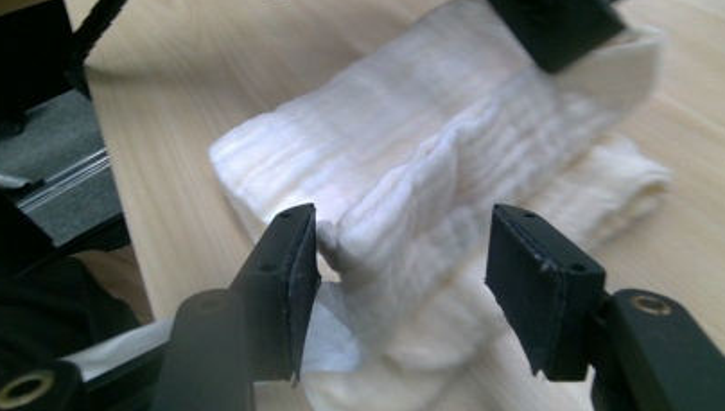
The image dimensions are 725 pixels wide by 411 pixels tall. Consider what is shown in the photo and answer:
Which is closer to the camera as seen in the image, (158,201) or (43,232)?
(158,201)

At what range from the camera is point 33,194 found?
121.7 centimetres

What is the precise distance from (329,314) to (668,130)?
0.16m

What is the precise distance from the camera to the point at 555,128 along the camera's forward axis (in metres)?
0.14

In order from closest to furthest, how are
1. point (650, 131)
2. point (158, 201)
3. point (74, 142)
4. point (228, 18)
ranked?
point (650, 131) < point (158, 201) < point (228, 18) < point (74, 142)

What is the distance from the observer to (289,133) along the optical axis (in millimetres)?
155

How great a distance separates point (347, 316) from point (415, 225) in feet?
0.10

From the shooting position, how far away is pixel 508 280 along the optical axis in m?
0.08

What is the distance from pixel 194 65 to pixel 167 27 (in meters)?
0.06

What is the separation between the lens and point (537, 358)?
0.237 feet

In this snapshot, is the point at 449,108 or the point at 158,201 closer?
the point at 449,108

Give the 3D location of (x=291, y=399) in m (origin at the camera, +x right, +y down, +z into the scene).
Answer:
(-0.023, 0.064, 0.128)

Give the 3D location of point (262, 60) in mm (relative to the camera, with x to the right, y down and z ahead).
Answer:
(-59, -87, 234)

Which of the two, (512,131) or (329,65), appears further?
(329,65)

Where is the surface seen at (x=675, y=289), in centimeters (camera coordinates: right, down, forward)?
(10.3, 2.8, 12.5)

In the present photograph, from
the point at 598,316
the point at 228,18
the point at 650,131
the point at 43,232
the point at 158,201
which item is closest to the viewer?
the point at 598,316

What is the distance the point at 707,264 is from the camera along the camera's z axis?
0.418ft

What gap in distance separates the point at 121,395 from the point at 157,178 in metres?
0.16

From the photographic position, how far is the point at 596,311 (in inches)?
2.58

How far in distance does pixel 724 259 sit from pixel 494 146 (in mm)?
84

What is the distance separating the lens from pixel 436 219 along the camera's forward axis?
11.6 centimetres

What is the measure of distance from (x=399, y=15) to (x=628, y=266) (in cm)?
18.3

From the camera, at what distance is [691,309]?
0.396 ft
